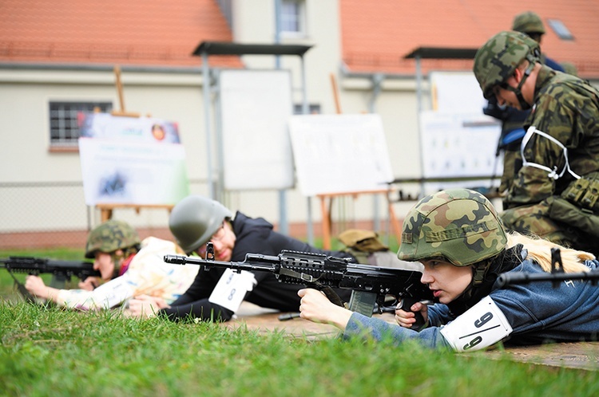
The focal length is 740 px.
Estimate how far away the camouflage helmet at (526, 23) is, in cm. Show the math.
Edges: (511, 28), (545, 28)
Physical size ≈ 37.0 cm
Size in pixels = 545 - 511 = 34 px
Depth = focal length * physical size / size in pixels = 740 * 37.0 / 34 = 805.3 cm
